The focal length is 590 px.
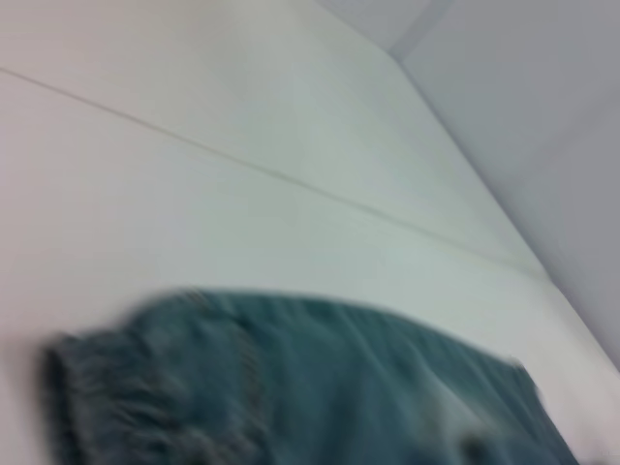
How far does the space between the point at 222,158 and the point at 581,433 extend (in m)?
0.461

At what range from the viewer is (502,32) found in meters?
1.095

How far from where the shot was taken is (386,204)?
661 millimetres

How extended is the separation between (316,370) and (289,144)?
0.278m

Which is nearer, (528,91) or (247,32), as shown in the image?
(247,32)

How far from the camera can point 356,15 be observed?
3.738 ft

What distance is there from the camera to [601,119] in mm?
948

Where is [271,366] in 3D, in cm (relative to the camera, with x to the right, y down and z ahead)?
(-1.8, 7.6, 34.2)

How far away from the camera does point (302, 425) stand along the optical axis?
0.329m

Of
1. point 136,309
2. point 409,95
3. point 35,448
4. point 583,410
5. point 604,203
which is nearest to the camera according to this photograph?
point 35,448

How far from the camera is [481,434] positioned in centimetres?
43.9

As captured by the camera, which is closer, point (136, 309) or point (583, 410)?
point (136, 309)

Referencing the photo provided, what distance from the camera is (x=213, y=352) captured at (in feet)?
1.035

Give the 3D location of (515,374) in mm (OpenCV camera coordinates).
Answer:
(208, 137, 583)

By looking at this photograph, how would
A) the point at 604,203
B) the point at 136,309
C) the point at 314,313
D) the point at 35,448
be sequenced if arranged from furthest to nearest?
the point at 604,203
the point at 314,313
the point at 136,309
the point at 35,448

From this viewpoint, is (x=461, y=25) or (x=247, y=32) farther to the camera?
(x=461, y=25)

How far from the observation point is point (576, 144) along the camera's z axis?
970mm

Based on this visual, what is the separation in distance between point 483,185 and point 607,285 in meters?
0.267

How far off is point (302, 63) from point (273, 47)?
0.057 metres

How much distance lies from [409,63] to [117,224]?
1.026 m

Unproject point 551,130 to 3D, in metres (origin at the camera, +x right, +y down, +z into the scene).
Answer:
(0.418, -0.177, 1.004)

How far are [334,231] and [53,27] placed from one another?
0.272 meters

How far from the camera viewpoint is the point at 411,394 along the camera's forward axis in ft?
1.398
